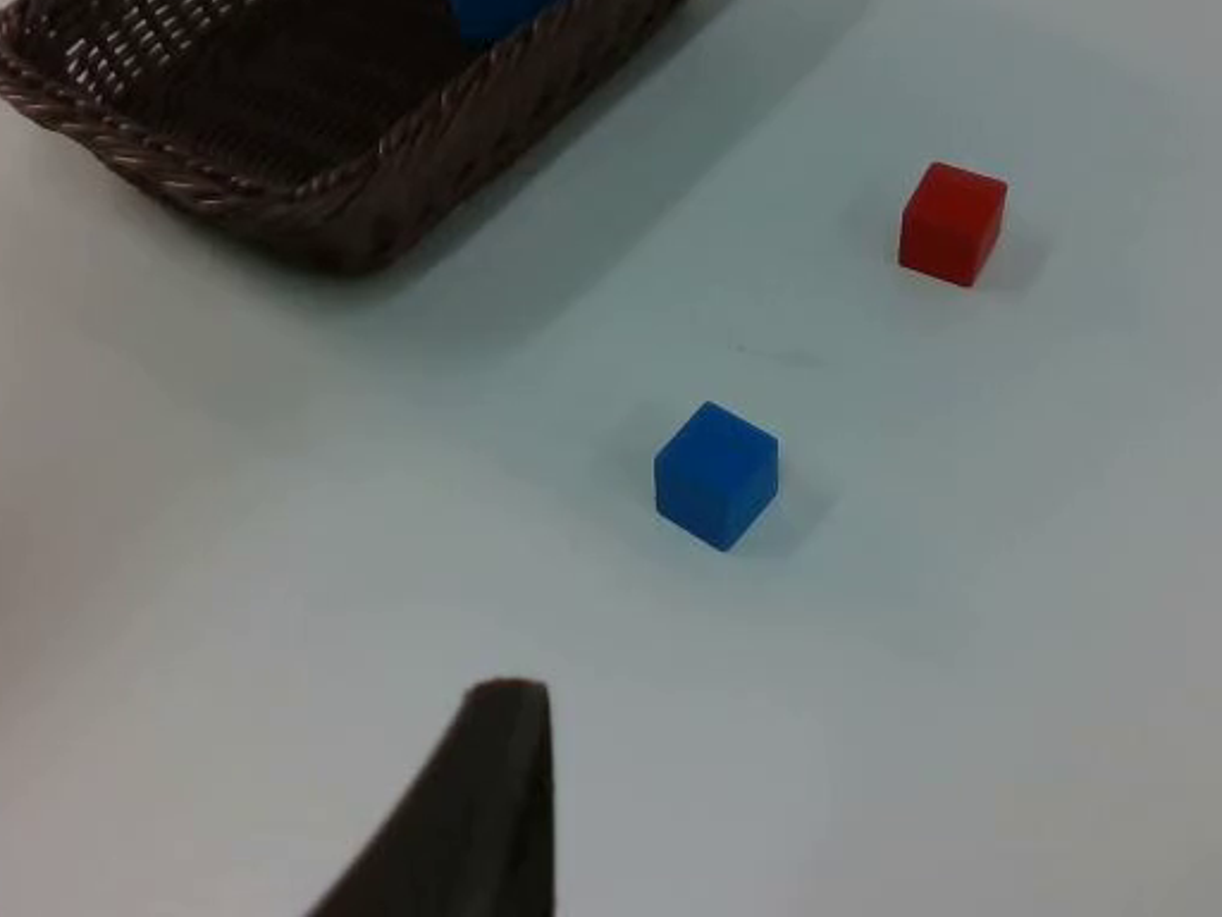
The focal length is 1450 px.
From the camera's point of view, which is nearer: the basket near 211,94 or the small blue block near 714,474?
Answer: the small blue block
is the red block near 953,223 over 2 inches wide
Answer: no
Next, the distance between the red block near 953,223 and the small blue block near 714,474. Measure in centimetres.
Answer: about 14.4 centimetres
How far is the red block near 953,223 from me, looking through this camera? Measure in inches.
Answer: about 20.5 inches
